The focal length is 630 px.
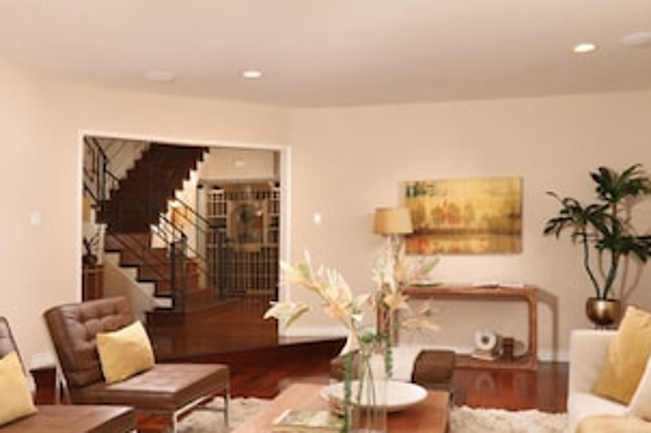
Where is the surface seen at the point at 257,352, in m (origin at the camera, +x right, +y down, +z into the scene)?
(-0.72, 1.44, 6.56)

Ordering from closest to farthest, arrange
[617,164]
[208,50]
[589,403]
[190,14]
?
1. [589,403]
2. [190,14]
3. [208,50]
4. [617,164]

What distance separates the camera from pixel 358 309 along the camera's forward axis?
2452mm

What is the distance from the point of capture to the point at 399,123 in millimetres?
6824

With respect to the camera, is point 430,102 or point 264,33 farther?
point 430,102

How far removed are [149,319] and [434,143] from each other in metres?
4.40

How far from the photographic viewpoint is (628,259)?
6.18 metres

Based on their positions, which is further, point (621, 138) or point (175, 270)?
point (175, 270)

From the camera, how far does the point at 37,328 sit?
210 inches

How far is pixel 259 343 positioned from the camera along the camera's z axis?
6.99 meters

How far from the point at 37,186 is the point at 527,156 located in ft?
15.2

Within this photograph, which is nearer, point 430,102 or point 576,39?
point 576,39

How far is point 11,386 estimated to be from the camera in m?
2.84

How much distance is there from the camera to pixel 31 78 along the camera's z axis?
17.6 feet

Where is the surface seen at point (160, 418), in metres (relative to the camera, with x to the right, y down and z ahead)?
(-1.10, 1.36, 4.11)

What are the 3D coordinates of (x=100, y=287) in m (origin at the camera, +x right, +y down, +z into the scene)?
(-2.82, 0.90, 7.79)

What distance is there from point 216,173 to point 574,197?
7.20 metres

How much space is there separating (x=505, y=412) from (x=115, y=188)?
22.6 feet

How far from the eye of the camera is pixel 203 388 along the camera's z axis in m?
3.70

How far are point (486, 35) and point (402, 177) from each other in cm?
249

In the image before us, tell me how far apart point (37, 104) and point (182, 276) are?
149 inches

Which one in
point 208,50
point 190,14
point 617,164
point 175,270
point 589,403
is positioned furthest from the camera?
point 175,270

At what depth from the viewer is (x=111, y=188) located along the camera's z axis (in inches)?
368
